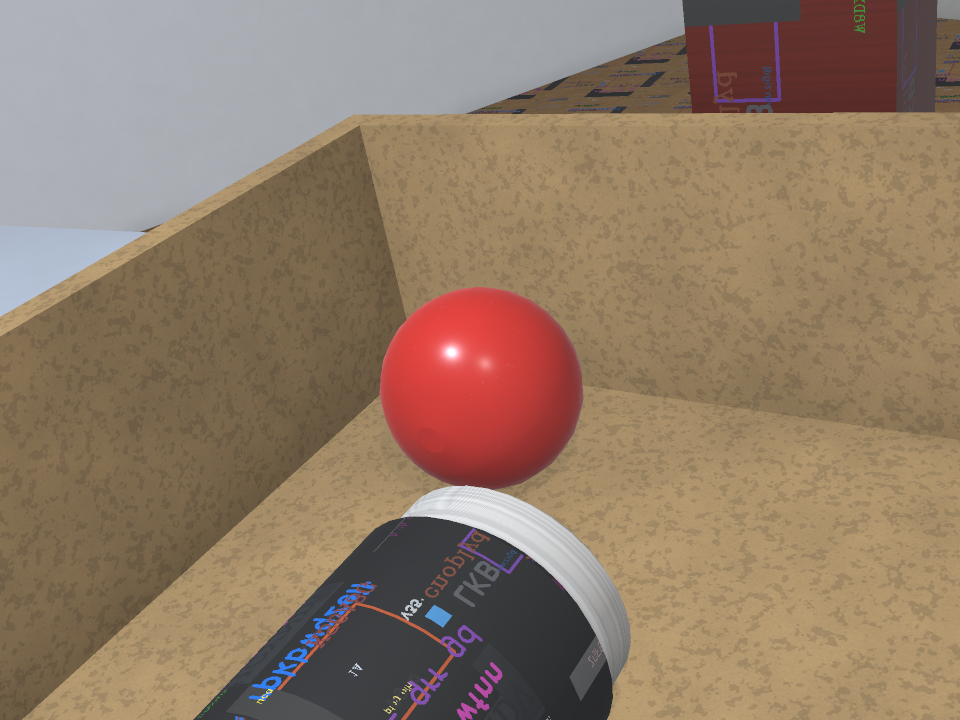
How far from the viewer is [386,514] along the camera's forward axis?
1.354 ft

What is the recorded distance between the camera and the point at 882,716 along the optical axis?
0.956ft

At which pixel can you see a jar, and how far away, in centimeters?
[446,625], 24.3 centimeters

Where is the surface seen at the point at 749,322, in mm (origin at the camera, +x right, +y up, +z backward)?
(102, 14, -409)

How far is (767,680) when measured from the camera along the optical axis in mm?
309

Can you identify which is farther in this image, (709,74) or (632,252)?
(632,252)

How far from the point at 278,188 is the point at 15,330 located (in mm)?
125

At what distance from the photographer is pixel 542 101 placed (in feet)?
10.88

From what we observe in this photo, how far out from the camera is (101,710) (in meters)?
0.35

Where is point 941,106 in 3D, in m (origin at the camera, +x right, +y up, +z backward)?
(1.135, 0.623, -2.656)

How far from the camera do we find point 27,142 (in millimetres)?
2714

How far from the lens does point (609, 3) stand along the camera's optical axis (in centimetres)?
350.3

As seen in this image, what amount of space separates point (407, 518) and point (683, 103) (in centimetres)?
293.4

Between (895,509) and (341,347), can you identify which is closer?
(895,509)

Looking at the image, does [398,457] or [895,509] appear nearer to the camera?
[895,509]

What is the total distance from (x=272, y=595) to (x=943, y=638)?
21.9 cm

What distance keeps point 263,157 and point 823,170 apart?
2833 millimetres

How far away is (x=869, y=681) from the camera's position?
30.2cm
